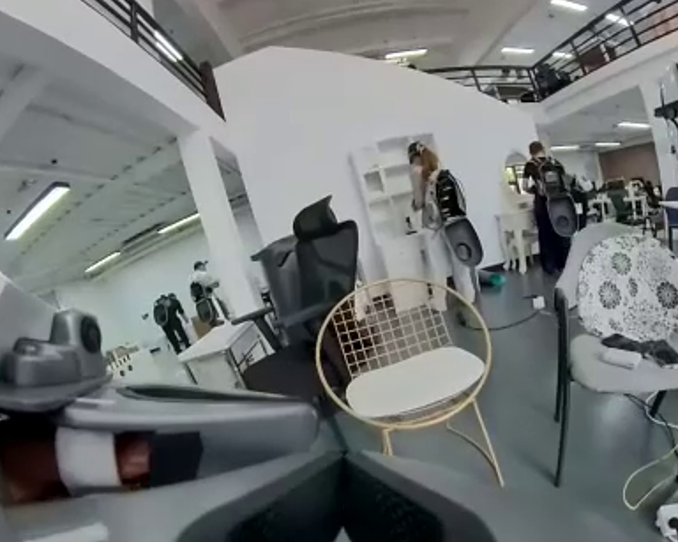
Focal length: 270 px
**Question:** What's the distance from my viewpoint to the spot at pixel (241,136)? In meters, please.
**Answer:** The distance between the camera and the spot at pixel (241,136) comes out to 3.11 m.

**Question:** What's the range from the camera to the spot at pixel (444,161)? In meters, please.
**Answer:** The distance between the lens and the spot at pixel (444,161) is 2.99 m.

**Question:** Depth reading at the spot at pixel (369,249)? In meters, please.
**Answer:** In this image, the depth of the spot at pixel (369,249) is roughly 3.15 m.

